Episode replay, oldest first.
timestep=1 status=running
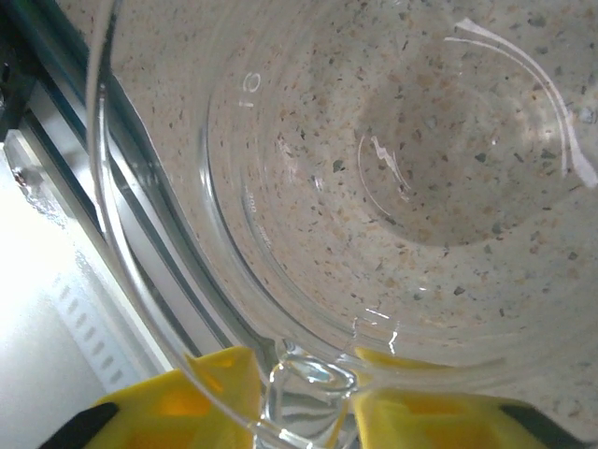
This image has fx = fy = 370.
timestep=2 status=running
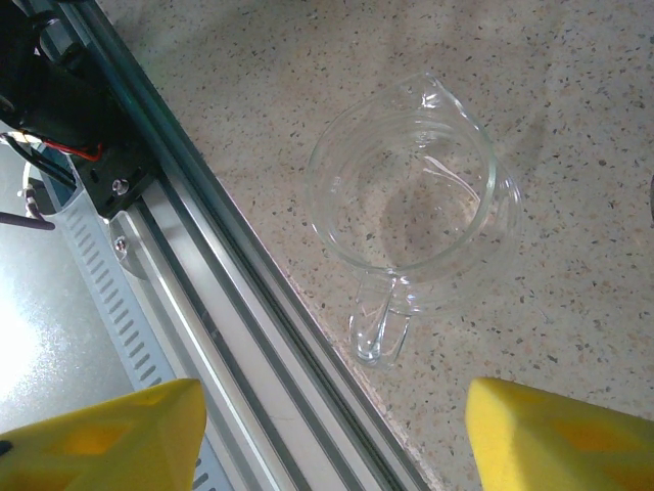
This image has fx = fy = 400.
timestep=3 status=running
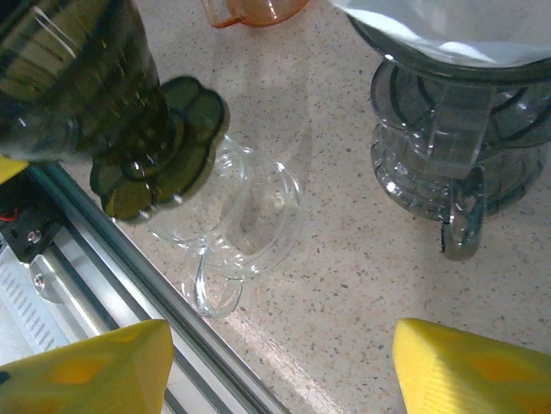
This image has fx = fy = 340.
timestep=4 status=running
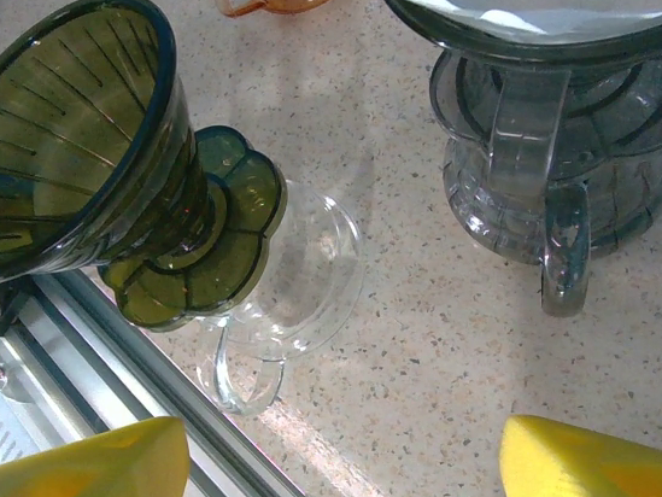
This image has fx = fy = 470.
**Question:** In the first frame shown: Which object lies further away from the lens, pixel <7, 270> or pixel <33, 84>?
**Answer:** pixel <7, 270>

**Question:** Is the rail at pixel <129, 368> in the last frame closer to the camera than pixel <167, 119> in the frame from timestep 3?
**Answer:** no

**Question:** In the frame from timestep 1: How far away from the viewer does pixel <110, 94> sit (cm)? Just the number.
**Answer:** 19

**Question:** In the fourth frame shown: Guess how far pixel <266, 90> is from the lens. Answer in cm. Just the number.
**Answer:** 35

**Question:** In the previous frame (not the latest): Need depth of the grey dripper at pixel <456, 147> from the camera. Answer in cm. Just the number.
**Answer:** 10

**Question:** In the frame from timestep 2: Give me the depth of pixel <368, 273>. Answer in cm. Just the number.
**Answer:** 26

